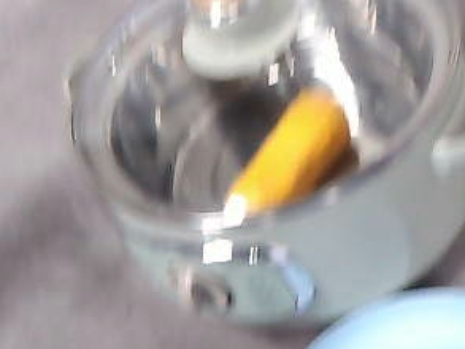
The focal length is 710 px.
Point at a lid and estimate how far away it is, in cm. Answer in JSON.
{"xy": [275, 16], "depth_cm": 39.0}
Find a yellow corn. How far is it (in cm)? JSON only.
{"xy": [307, 143], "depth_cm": 45.6}
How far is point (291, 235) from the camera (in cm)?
37.3
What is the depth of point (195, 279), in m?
0.405
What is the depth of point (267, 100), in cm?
53.7
